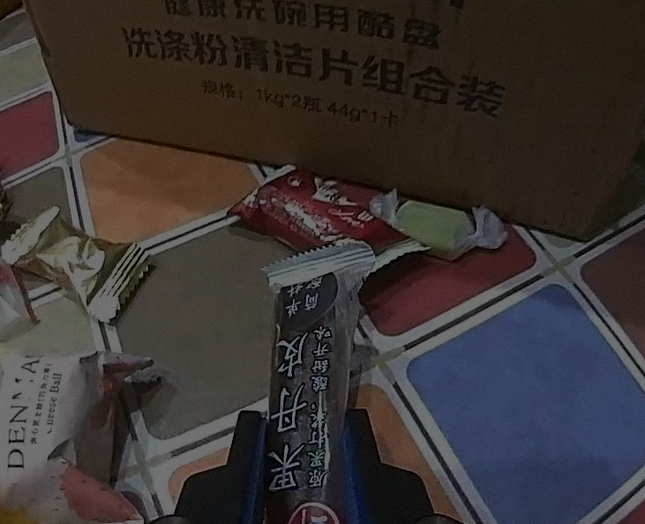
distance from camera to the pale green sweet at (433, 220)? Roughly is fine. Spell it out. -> Eighteen centimetres
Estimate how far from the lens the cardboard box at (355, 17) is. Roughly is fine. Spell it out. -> Fifteen centimetres
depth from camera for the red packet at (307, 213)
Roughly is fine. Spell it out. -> Seventeen centimetres
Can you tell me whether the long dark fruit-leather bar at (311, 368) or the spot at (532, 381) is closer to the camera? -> The long dark fruit-leather bar at (311, 368)
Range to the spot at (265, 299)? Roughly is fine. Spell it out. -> Seventeen centimetres
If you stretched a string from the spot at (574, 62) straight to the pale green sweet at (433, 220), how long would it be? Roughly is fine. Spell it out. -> Seven centimetres
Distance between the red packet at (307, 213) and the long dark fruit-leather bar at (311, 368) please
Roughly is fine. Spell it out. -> Seven centimetres
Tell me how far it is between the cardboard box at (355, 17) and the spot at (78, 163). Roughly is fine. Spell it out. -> Fourteen centimetres
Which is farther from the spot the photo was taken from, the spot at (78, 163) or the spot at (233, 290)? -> The spot at (78, 163)
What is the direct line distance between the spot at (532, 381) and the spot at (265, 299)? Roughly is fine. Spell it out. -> Nine centimetres
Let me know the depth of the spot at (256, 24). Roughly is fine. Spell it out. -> Sixteen centimetres
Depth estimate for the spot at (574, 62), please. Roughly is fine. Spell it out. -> Thirteen centimetres
